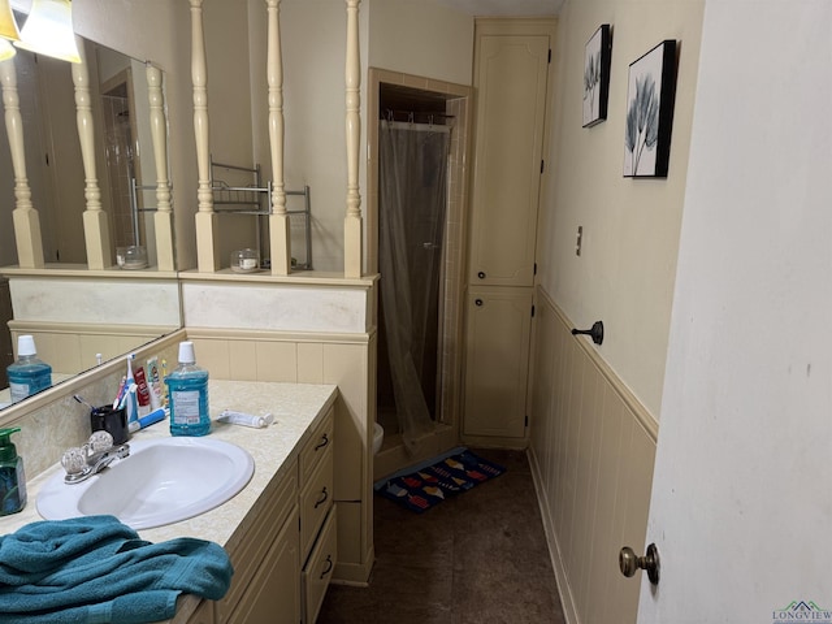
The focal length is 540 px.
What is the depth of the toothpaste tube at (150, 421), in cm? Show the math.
Edges: (128, 430), (168, 410)
Real size parallel to the image plane ≈ 12.2 cm
Size in pixels = √((168 − 128)² + (430 − 410)²) = 45 px
Distance = focal length × real size ÷ size in pixels = 540 × 12.2 ÷ 45 = 146.4 cm
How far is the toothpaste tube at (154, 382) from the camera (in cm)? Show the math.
Edges: (151, 357), (157, 408)
Real size parallel to the image plane ≈ 15.1 cm
Size in pixels = √((157 − 151)² + (408 − 357)²) = 51 px
Distance = focal length × real size ÷ size in pixels = 540 × 15.1 ÷ 51 = 159.9 cm
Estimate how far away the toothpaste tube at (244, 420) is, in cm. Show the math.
Edges: (216, 417), (274, 421)
Real size parallel to the image plane ≈ 16.3 cm
Size in pixels = √((274 − 216)² + (421 − 417)²) = 58 px
Distance = focal length × real size ÷ size in pixels = 540 × 16.3 ÷ 58 = 151.8 cm
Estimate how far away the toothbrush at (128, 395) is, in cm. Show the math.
Edges: (134, 382), (123, 408)
Real size parallel to the image plane ≈ 7.2 cm
Size in pixels = √((134 − 123)² + (408 − 382)²) = 28 px
Distance = focal length × real size ÷ size in pixels = 540 × 7.2 ÷ 28 = 138.9 cm
